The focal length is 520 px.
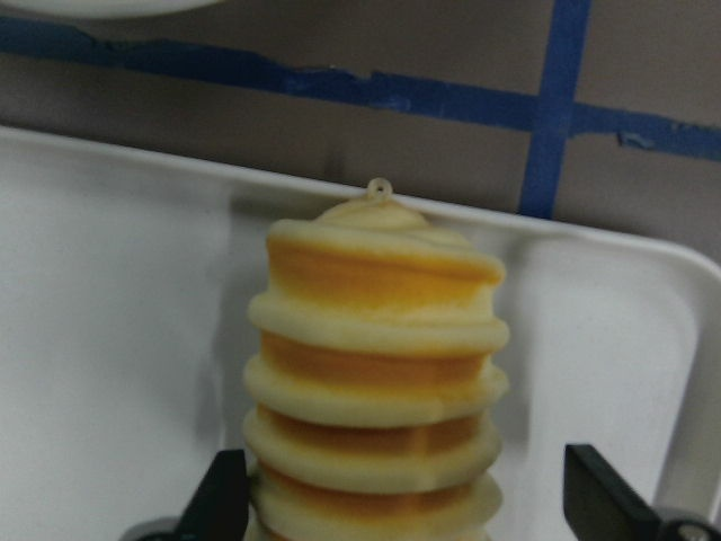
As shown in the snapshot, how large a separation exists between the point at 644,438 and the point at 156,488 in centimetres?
15.1

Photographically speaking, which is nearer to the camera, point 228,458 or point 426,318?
point 426,318

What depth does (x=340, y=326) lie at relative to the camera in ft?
0.36

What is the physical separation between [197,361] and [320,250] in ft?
0.23

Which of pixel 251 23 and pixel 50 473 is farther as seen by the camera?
pixel 50 473

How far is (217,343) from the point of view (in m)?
0.16

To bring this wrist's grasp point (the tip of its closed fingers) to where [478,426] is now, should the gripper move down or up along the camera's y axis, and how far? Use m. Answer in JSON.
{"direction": "up", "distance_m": 0.021}

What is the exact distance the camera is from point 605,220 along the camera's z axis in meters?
0.15

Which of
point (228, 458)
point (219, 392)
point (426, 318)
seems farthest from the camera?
point (219, 392)

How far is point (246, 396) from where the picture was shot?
0.16 m

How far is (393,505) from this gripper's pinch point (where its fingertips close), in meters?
0.05

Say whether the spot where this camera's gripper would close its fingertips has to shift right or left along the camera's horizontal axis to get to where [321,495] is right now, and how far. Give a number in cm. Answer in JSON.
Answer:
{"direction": "left", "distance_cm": 2.1}

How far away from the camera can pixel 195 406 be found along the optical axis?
0.16 meters

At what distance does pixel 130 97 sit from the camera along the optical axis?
14.9 cm

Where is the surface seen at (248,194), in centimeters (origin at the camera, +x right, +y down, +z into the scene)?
(-3.3, -2.2, 14.9)

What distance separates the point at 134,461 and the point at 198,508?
0.204 ft

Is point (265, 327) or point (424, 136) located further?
point (424, 136)

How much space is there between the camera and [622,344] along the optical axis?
15.1 centimetres

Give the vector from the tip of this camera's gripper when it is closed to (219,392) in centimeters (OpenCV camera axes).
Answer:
(-5.6, -2.0, 0.0)

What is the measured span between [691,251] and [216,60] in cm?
13.8

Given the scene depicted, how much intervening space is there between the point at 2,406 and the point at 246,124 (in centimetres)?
11.7

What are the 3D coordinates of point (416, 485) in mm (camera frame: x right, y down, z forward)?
(11, 46, 112)

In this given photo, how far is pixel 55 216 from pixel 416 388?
4.63 inches

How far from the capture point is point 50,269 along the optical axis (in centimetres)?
15.7

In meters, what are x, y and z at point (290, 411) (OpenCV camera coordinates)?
(-0.016, 0.031, 0.115)

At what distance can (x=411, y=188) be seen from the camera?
0.491ft

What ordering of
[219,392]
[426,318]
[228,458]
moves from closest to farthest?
1. [426,318]
2. [228,458]
3. [219,392]
